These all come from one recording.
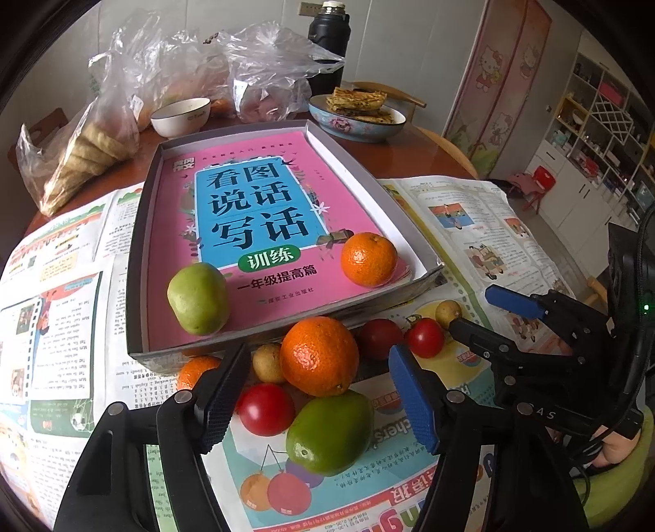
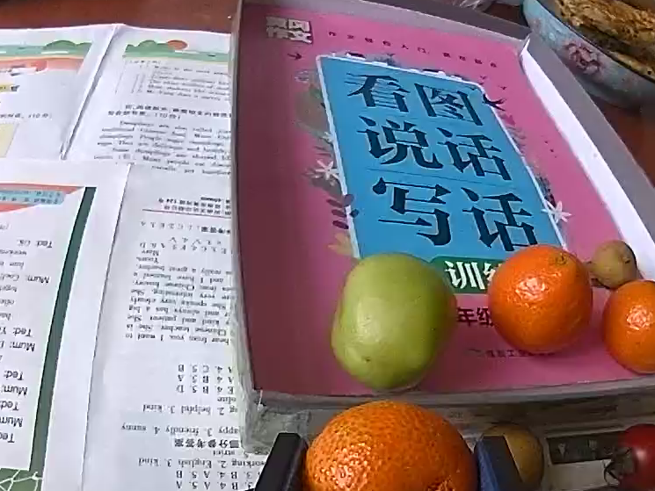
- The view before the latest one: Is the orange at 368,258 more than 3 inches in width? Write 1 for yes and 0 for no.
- 0
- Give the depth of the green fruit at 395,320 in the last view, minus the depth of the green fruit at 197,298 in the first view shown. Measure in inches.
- 1.1 inches
